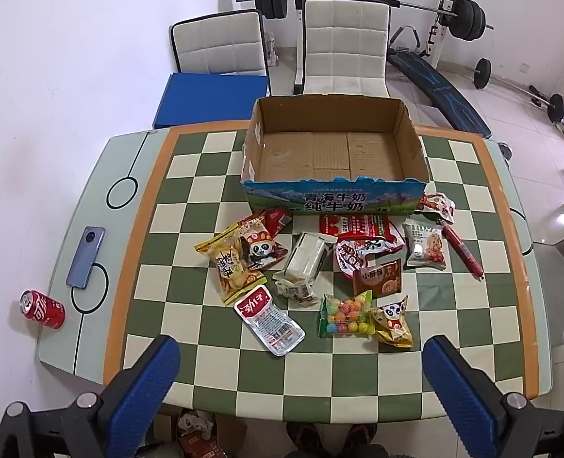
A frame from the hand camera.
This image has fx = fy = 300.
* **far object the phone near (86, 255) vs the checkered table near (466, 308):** The phone.
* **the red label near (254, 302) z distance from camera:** 21 inches.
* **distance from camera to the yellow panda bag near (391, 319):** 18 inches.
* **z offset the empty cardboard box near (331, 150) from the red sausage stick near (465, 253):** 6 inches.
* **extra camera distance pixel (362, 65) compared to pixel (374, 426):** 13 inches.
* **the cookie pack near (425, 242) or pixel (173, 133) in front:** The cookie pack near (425, 242).
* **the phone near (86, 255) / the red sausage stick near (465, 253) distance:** 33 inches.
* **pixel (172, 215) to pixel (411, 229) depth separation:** 3 inches.
